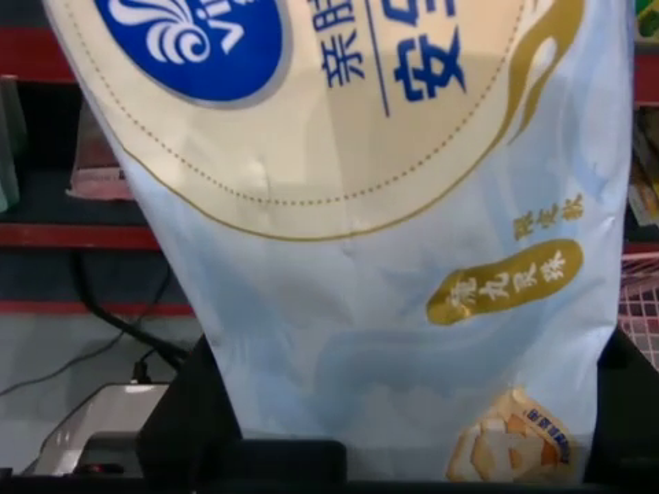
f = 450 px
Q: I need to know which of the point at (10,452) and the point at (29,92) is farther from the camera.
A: the point at (10,452)
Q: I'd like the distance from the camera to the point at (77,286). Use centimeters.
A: 112.2 centimetres
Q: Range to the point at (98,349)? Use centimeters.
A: 115.3 centimetres
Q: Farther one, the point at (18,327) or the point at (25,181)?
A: the point at (18,327)
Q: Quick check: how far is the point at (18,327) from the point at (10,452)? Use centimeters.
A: 29.1 centimetres
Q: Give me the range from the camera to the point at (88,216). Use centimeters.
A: 75.5 centimetres
